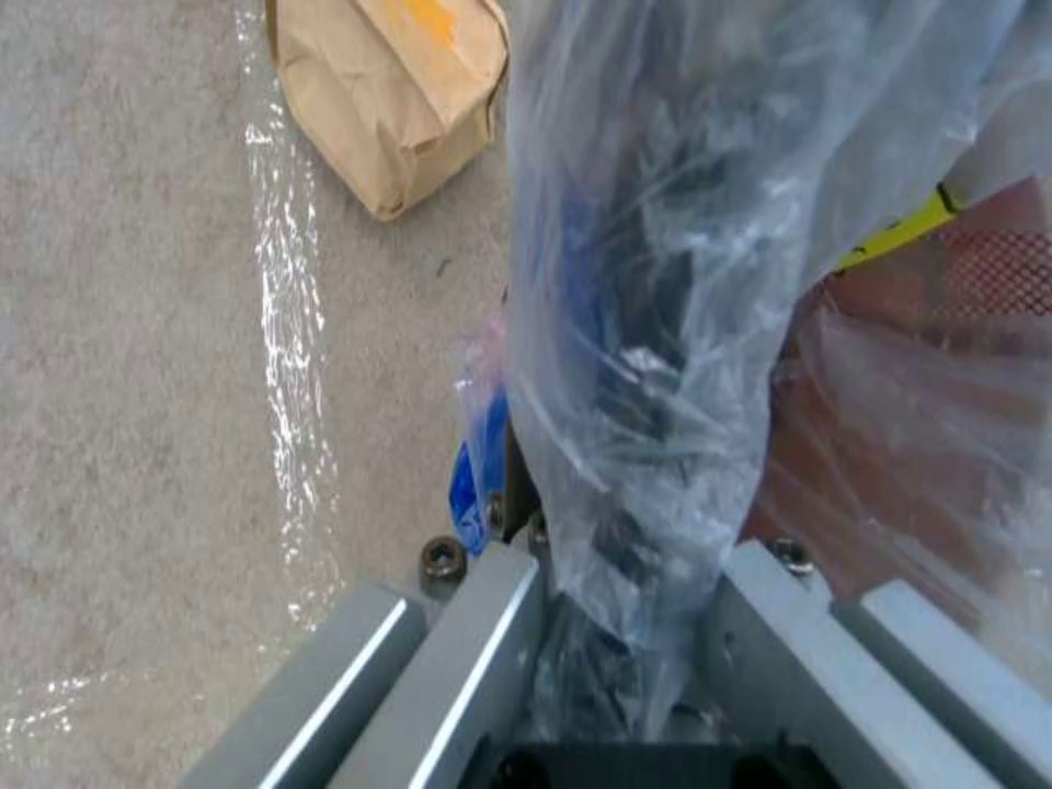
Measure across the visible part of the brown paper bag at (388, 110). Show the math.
Physical size ≈ 13.5 cm
Edges: (290, 110), (492, 110)
Size in pixels = 492 - 290 = 202 px
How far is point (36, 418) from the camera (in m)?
0.344
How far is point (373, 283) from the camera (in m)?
0.386
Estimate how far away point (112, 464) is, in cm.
35.4
